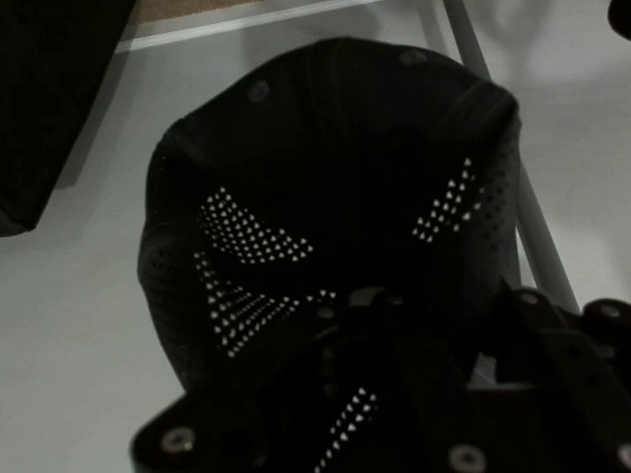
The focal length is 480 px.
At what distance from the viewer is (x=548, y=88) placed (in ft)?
2.559

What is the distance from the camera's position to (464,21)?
685mm

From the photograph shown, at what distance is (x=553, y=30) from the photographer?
86.9cm

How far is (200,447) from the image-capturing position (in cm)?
8.2

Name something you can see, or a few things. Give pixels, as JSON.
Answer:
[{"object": "perforated cap", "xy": [336, 183]}]

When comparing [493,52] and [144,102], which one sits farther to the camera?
[144,102]

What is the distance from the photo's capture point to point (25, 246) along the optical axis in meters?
0.831

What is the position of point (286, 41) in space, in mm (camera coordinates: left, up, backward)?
(62, 422, -1051)

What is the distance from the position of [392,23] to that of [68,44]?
60.5cm

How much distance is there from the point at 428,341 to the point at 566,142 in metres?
0.719

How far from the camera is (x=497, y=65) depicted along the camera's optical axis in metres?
0.845

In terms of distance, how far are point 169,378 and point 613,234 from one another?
23.46 inches

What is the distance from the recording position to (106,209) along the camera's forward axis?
84.4 cm

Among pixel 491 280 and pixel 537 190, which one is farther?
pixel 537 190

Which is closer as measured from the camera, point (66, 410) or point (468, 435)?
point (468, 435)

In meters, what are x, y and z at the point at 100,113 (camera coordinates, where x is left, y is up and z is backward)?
(0.444, 0.256, -1.038)

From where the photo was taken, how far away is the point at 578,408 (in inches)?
3.05

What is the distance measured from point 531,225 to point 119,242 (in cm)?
61.5
